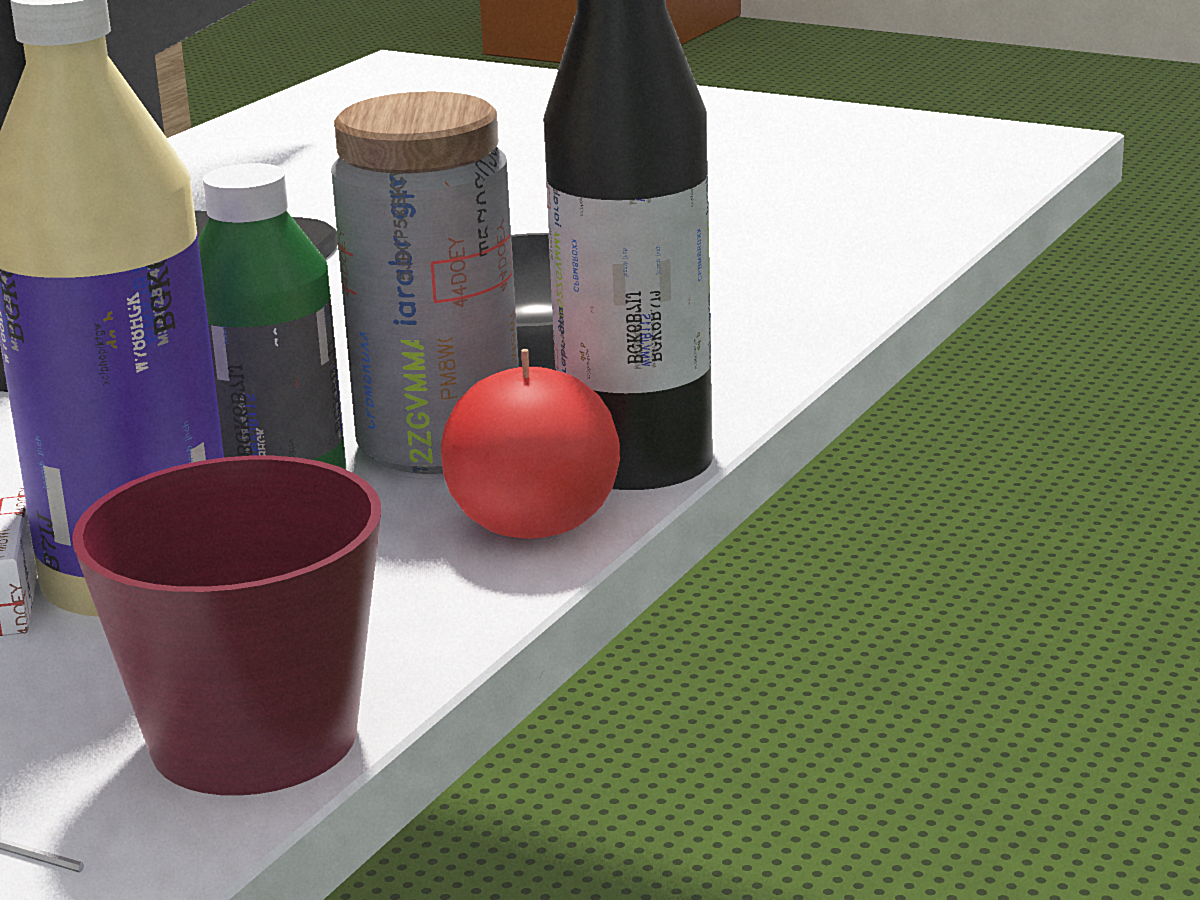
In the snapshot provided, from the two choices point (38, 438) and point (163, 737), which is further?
point (38, 438)

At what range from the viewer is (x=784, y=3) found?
408.5cm

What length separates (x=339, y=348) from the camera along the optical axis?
38.87 inches

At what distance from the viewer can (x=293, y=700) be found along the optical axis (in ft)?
2.12

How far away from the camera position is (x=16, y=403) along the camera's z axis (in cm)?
74.8

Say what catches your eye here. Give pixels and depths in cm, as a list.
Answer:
- bottle (94, 288): 71.7 cm
- cup (242, 647): 63.0 cm

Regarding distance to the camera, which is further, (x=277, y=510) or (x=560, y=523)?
(x=560, y=523)

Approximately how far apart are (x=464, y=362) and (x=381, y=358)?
0.103ft

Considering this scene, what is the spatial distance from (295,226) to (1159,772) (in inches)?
45.74

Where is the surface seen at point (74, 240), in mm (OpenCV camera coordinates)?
(-168, -67, 710)

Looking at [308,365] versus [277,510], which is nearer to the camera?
[277,510]

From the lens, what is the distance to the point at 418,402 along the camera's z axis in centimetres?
84.4

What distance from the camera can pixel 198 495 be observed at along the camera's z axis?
69.7 cm

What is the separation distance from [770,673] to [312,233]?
945 mm

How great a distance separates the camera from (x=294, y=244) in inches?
32.28

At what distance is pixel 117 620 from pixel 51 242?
0.14m

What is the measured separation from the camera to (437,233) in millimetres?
817

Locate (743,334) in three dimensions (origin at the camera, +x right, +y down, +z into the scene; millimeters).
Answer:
(64, -51, 985)
